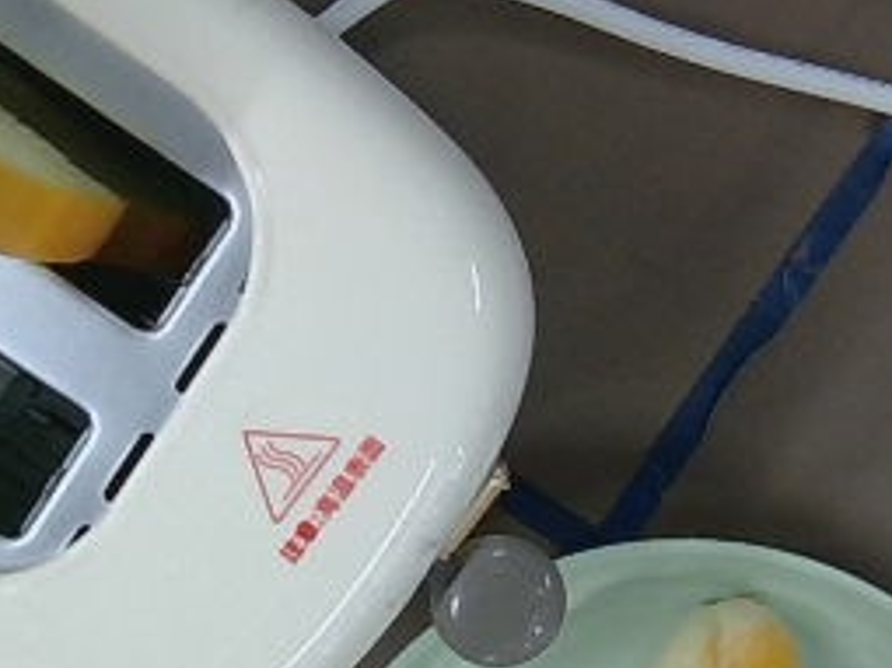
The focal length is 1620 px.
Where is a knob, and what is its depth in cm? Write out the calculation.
Pixel: (494, 606)
Endpoints: (432, 601), (564, 601)
Apparent size = 564 - 432 = 132 px
Actual size ≈ 2.4 cm
Distance from the camera = focal length · actual size / apparent size = 1620 · 2.4 / 132 = 29.5 cm
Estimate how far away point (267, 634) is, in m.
0.27
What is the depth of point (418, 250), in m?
0.26
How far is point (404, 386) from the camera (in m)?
0.26
